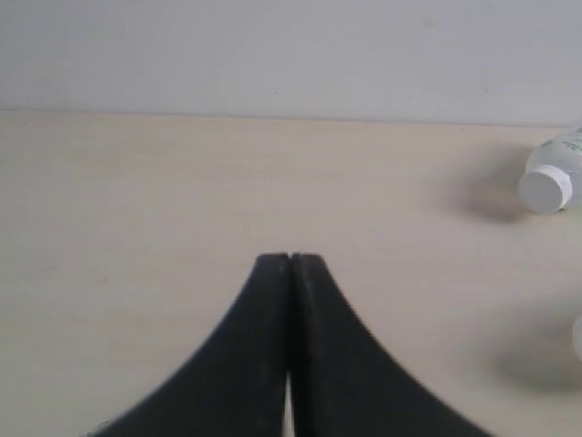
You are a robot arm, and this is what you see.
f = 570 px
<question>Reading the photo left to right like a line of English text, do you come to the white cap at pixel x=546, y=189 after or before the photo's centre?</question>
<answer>after</answer>
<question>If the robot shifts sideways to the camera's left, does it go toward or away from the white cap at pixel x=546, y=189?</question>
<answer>away from</answer>
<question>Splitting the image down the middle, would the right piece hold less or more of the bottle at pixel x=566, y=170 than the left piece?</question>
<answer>more</answer>
